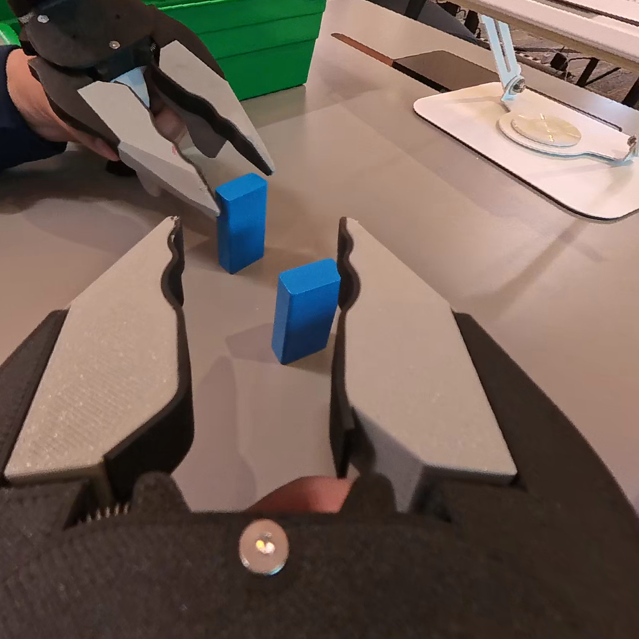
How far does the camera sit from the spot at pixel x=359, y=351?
3.4 inches
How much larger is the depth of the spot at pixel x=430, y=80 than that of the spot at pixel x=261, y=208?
10.3 inches
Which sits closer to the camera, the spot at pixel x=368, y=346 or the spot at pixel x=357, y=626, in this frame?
The spot at pixel x=357, y=626
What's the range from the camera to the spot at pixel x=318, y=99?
17.2 inches
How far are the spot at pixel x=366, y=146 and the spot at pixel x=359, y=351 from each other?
13.8 inches
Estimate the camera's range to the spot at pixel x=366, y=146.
15.3 inches
